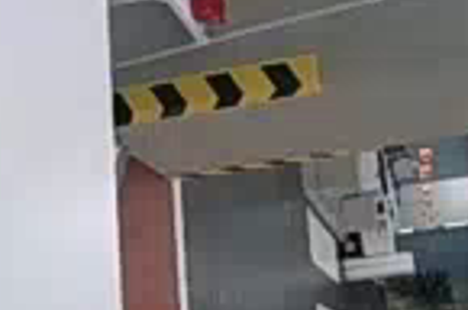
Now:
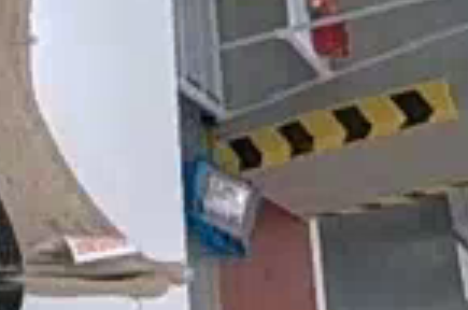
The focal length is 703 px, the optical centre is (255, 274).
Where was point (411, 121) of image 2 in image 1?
[280, 92]
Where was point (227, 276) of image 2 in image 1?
hidden
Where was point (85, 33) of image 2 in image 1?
[46, 19]
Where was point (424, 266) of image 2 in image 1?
[276, 229]
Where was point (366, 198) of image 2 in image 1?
[229, 161]
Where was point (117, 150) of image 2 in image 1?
[71, 126]
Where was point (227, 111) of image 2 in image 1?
hidden
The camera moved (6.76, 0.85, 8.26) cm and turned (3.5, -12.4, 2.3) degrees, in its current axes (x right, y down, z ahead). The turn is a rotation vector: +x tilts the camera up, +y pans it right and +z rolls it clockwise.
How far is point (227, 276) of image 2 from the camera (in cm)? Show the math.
Match in image 1: hidden, so can't triangulate
Depth by eye ≈ 237.8 cm
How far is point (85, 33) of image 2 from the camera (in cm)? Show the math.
Match in image 1: (46, 19)
Lens distortion: small
Without the rotation = (46, 19) rotated by (-3.5, 12.4, -2.3) degrees = (198, 81)
Parallax in x = 198 − 85 = 113 px
Pixels from centre = 198 − 255 = -57 px
Depth = (focal length × move right − pixels from centre × move ahead) ÷ parallax = (703 × 6.76 − (-57) × 8.26) ÷ 113 = (4752.28 − (-470.82)) ÷ 113 = 5223.1 ÷ 113 = 46.2 cm
